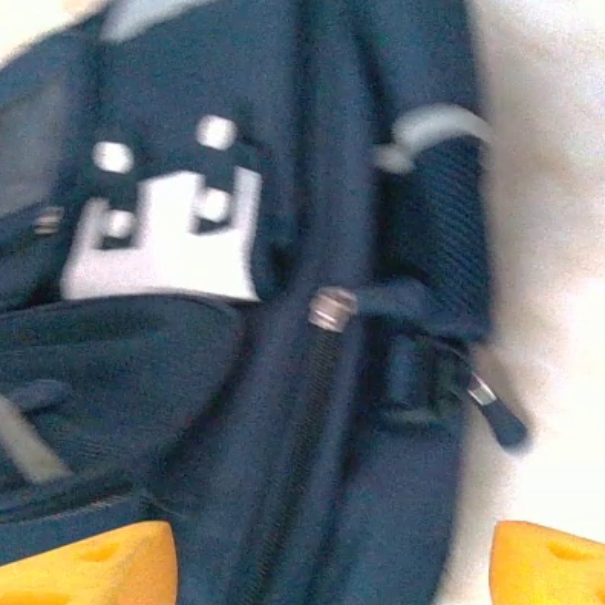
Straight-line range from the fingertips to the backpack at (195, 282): 18 centimeters.
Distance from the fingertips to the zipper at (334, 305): 14 centimeters.
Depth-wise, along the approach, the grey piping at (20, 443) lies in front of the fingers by 7 centimeters.
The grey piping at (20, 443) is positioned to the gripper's left.
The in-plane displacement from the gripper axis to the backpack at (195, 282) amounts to 6 centimeters left and 2 centimeters down.
